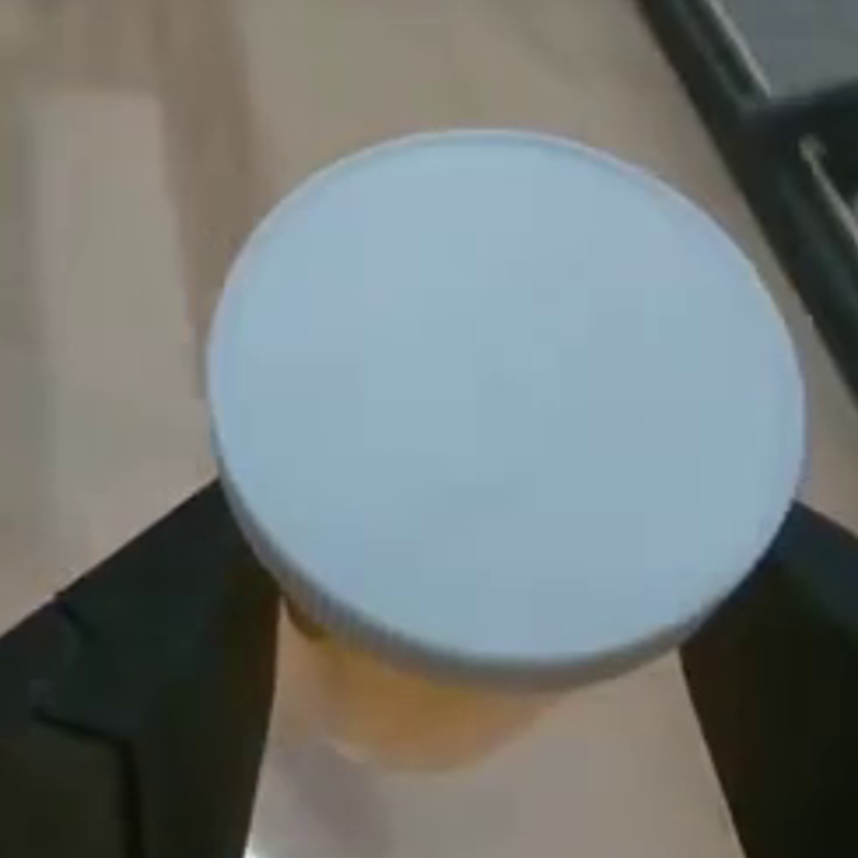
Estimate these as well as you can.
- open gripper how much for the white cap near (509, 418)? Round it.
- About 4 cm, judging by the image.
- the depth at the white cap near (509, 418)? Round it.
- About 8 cm from the camera.
